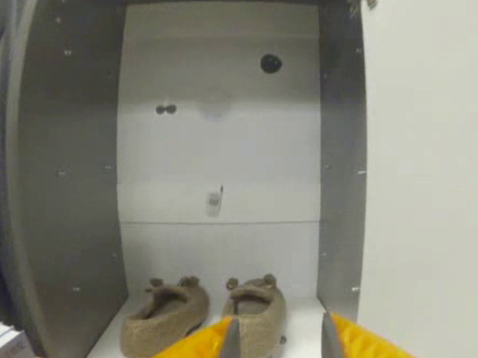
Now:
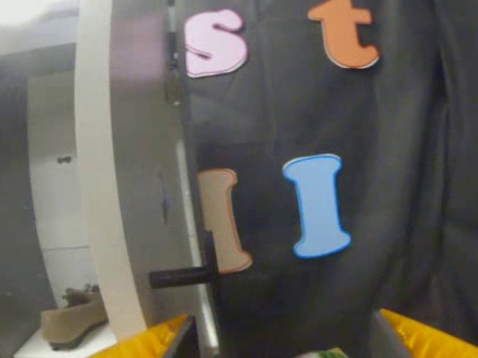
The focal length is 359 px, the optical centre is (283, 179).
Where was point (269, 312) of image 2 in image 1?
hidden
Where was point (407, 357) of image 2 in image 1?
on the gripper
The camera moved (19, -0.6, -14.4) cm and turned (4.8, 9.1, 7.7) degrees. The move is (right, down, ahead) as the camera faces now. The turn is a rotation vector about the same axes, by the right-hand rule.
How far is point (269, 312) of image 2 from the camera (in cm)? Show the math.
Match in image 1: hidden, so can't triangulate
Depth ≈ 95.5 cm
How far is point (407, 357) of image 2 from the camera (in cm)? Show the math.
Match in image 1: it moves with the camera, so can't triangulate
Depth ≈ 11.2 cm
